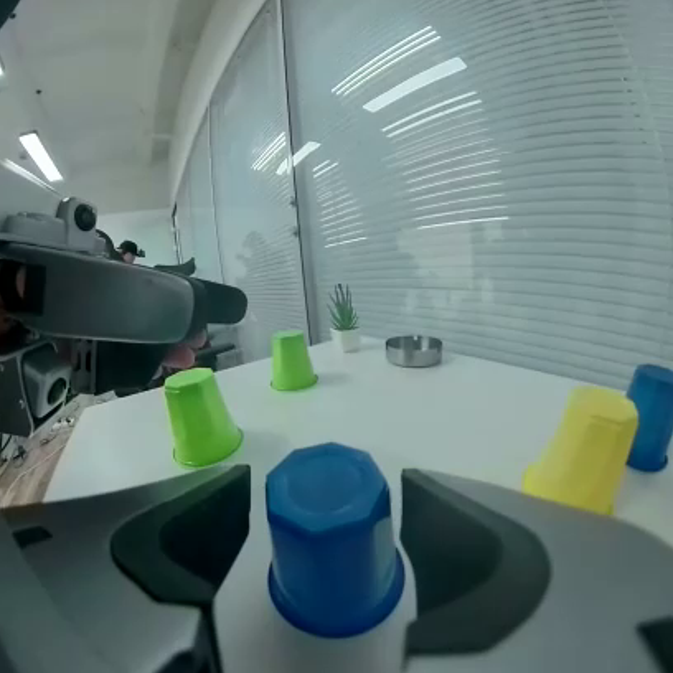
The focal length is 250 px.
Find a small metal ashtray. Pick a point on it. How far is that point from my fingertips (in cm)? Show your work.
Where the fingertips would meet: at (306, 466), depth ≈ 10.7 cm
Small metal ashtray: at (409, 352), depth ≈ 37.9 cm
Ahead = object depth - fingertip depth = 37.9 - 10.7 = 27.2 cm
Right of the fingertips ≈ 14.6 cm
Down from the fingertips ≈ -4.8 cm
Total distance = sqrt(ahead^2 + right^2 + down^2) = sqrt(27.2^2 + 14.6^2 + (-4.8)^2) = 31.2 cm
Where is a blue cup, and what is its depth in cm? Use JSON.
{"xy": [329, 492], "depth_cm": 7.8}
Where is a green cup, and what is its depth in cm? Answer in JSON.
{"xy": [205, 431], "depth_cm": 19.5}
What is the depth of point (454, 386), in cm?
30.7
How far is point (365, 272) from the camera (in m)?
0.629
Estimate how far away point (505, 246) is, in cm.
35.8
